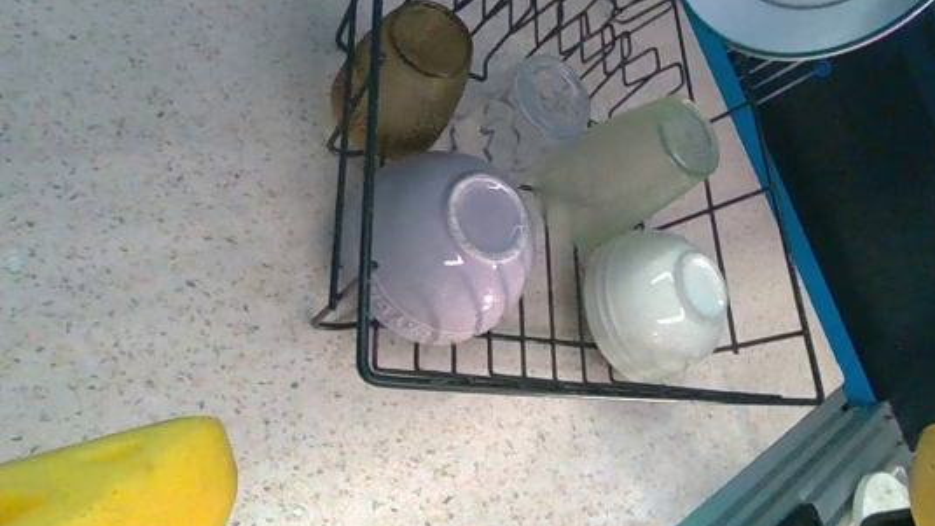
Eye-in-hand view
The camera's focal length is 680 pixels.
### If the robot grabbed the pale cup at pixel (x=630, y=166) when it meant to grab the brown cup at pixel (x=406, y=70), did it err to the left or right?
right

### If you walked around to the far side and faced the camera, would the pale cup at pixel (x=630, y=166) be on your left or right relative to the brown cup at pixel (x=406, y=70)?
left

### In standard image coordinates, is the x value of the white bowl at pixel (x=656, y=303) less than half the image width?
no

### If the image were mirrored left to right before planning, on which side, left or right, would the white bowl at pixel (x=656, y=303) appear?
left

